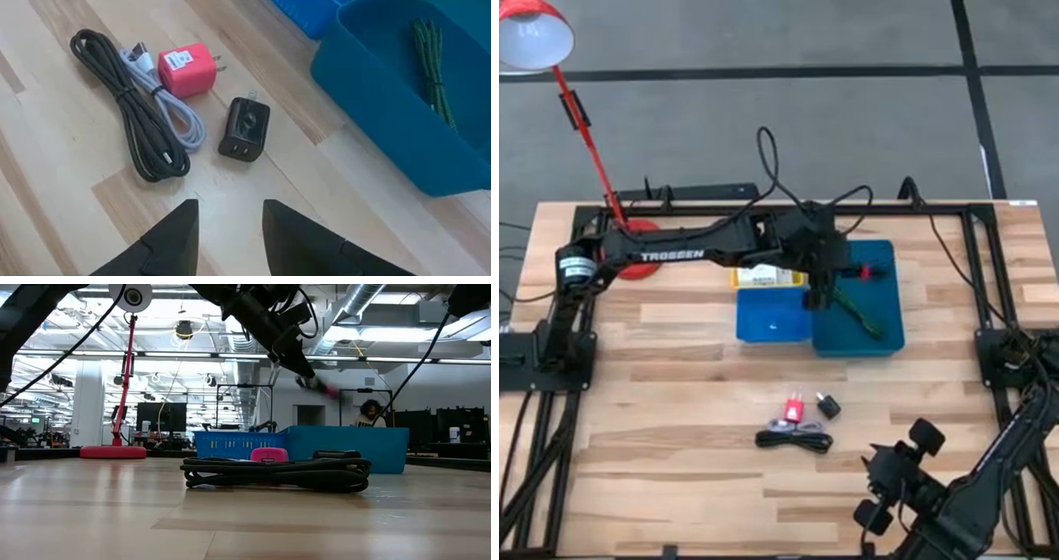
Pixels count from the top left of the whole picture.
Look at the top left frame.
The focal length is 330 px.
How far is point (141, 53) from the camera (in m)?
0.275
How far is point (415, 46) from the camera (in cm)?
36.6
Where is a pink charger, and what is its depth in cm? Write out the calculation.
Position in the image: (186, 70)
Opposite edges: (160, 78), (215, 64)
Size in pixels = √((215 − 160)² + (78 − 64)²) = 57 px
Real size ≈ 4.6 cm
Depth = focal length × real size / size in pixels = 330 × 4.6 / 57 = 26.6 cm
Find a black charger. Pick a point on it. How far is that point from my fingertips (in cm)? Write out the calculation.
Where the fingertips would meet: at (232, 211), depth ≈ 10.9 cm
Black charger: at (244, 128), depth ≈ 24.6 cm
Forward = object depth − fingertip depth = 24.6 − 10.9 = 13.7 cm
Right of the fingertips ≈ 2.2 cm
Down from the fingertips ≈ -3.8 cm
Straight-line distance = √(forward² + right² + down²) = √(13.7² + 2.2² + (-3.8)²) = 14.4 cm
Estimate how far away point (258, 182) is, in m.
0.265
